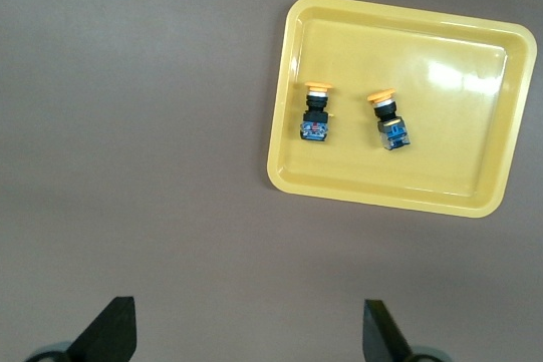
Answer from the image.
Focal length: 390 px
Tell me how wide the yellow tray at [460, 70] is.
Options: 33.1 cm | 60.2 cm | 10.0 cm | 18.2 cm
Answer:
33.1 cm
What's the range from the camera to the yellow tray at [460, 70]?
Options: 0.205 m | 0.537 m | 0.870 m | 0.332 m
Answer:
0.537 m
